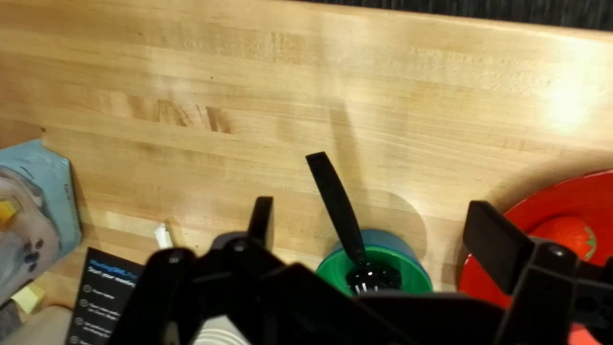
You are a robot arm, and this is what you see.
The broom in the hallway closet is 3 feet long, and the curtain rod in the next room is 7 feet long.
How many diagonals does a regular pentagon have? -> Five diagonals
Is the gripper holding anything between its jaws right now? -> No, its jaws are open and don't appear to be gripping anything.
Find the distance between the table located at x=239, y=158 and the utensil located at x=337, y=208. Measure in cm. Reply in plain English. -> Measured point to point, the table located at x=239, y=158 and the utensil located at x=337, y=208 are 14.2 cm apart.
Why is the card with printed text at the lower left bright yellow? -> It isn't yellow; it's black.
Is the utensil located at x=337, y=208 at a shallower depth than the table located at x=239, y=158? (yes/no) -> Yes
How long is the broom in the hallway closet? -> 3 feet
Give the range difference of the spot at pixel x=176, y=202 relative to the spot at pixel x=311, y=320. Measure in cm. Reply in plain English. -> The difference in camera distance, the spot at pixel x=176, y=202 minus the spot at pixel x=311, y=320, is 34.6 cm.
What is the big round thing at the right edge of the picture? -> It is a red dish, like a plate or shallow bowl.
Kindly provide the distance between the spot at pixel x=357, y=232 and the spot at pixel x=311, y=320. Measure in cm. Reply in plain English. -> From the spot at pixel x=357, y=232 to the spot at pixel x=311, y=320 it is 23.6 cm.
